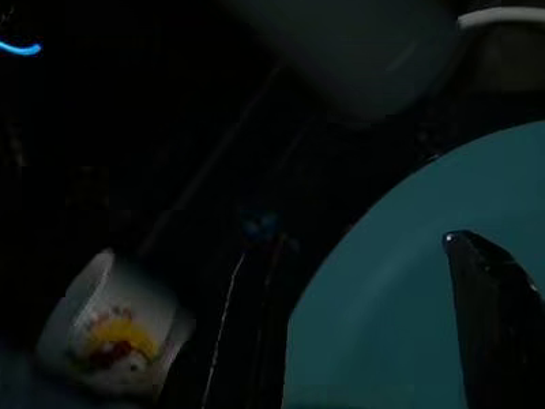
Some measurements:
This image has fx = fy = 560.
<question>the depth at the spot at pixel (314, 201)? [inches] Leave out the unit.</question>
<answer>16.1</answer>
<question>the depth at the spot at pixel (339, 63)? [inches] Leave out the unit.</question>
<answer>14.8</answer>
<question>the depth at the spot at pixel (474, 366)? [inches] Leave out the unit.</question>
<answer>3.4</answer>
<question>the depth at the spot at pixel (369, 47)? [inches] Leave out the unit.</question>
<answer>14.4</answer>
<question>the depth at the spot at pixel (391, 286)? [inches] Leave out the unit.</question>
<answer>10.6</answer>
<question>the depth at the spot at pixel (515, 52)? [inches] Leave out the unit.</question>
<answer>16.4</answer>
